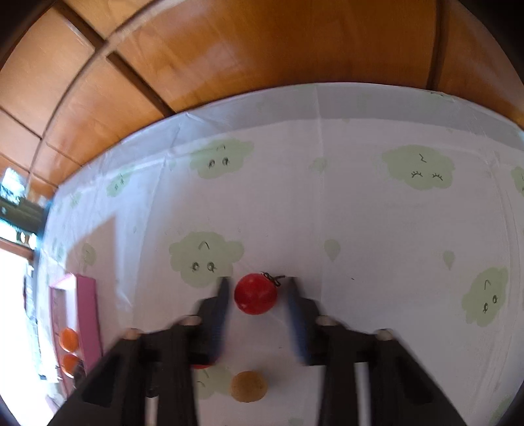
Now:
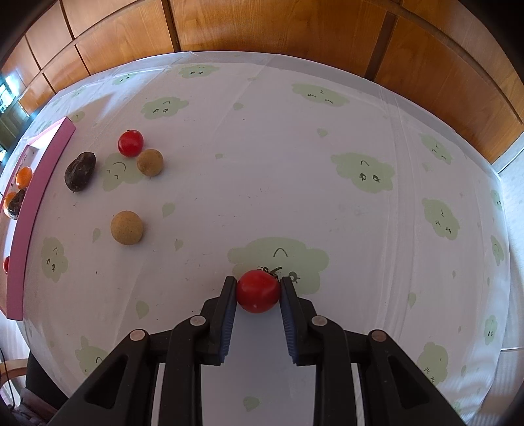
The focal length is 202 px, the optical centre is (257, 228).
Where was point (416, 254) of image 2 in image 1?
out of view
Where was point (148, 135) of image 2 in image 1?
hidden
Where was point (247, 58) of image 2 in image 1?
[281, 107]
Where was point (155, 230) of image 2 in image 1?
out of view
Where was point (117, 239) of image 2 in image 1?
out of view
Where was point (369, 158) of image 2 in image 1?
[488, 270]
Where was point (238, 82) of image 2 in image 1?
[303, 178]
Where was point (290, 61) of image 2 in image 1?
[345, 95]
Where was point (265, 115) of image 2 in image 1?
[378, 259]
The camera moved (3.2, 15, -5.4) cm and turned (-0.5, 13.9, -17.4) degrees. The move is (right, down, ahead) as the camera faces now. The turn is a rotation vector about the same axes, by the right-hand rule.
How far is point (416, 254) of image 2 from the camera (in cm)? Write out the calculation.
Same point in image 1: out of view, so can't triangulate
Depth by eye ≈ 13.4 cm
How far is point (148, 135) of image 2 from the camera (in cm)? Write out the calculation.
Same point in image 1: hidden, so can't triangulate
Depth by eye ≈ 17.5 cm
